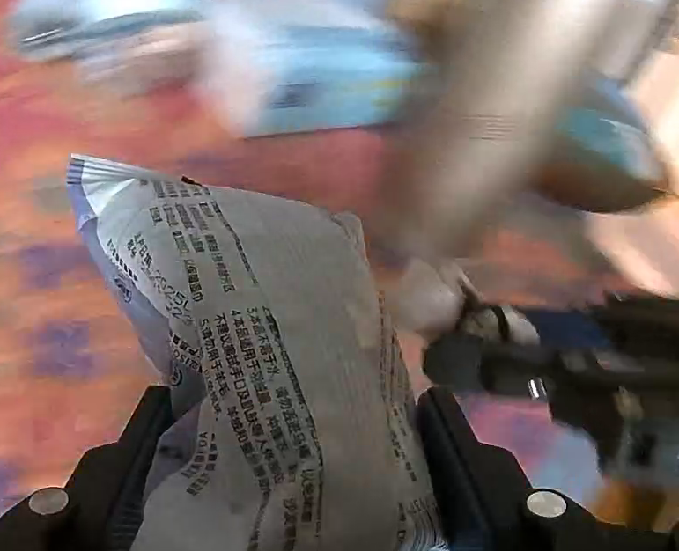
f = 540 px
Q: Which is at a greater distance from the camera, point [350, 280] or point [258, 448]?
(a) point [350, 280]
(b) point [258, 448]
A: a
Q: Which is at a greater distance from the camera, point [643, 420] or point [236, 524]?
(a) point [236, 524]
(b) point [643, 420]
A: b
Q: Which is at a greater distance from the camera, point [675, 400] or point [305, 489]?
(a) point [675, 400]
(b) point [305, 489]
A: a
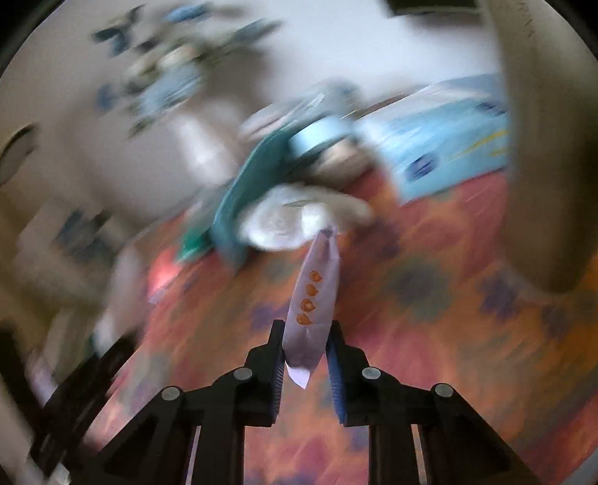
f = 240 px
Q: Which is at a greater distance from the camera, point [256, 431] or point [262, 331]?
(a) point [256, 431]
(b) point [262, 331]
A: b
Q: Which is at a greater distance from the camera, point [371, 279] or point [284, 286]?
(a) point [284, 286]
(b) point [371, 279]
A: a
Q: Which is at a greater distance from the camera, point [190, 300] or point [494, 271]?
(a) point [494, 271]
(b) point [190, 300]
A: b
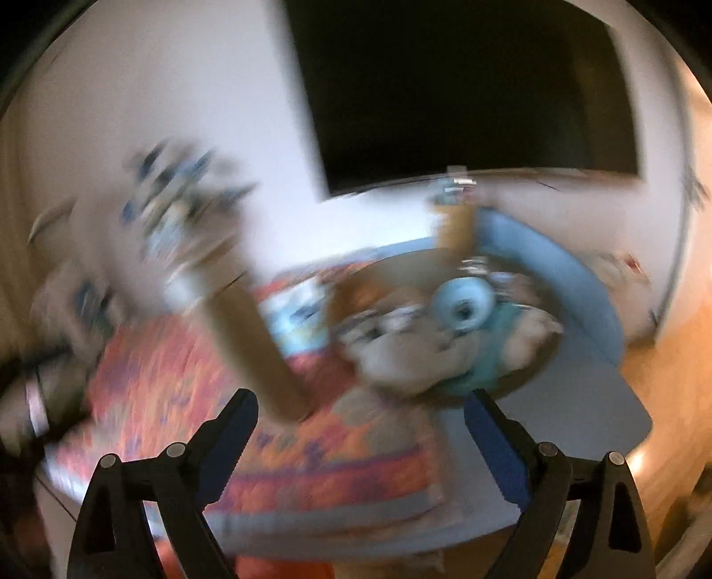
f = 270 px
Q: Which is at a greater distance from the camera, point [200, 219] or point [308, 254]?
(a) point [308, 254]
(b) point [200, 219]
A: a
Q: Which is at a greater distance from the camera, point [167, 239] or point [318, 410]?
(a) point [167, 239]
(b) point [318, 410]
A: a
Q: Which is at a greater distance from the camera, point [543, 351] or point [243, 125]?
(a) point [543, 351]
(b) point [243, 125]
A: b
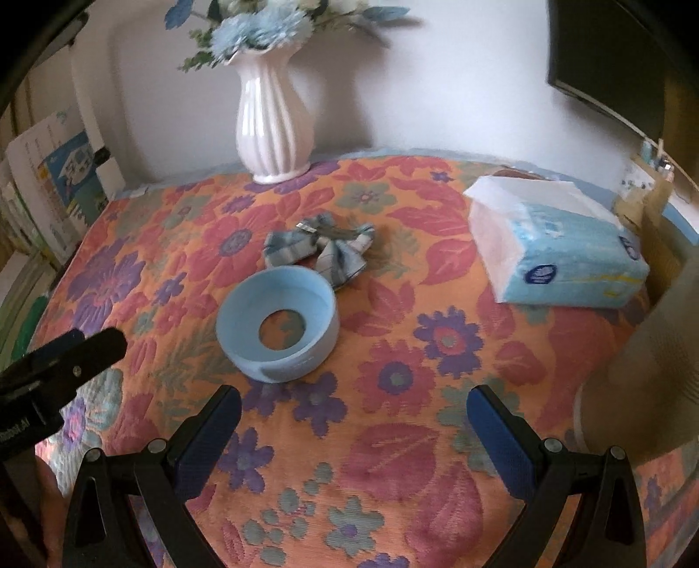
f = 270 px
Q: Which is at a greater distance from the camera, point [401, 526] or point [258, 123]?
(a) point [401, 526]
(b) point [258, 123]
A: b
Q: Which is at a greater distance from the camera, point [307, 481] or point [434, 106]?
(a) point [434, 106]
(b) point [307, 481]
A: a
Q: Which is at a greater distance from the camera, point [255, 498] or point [416, 380]?
(a) point [255, 498]
(b) point [416, 380]
A: b
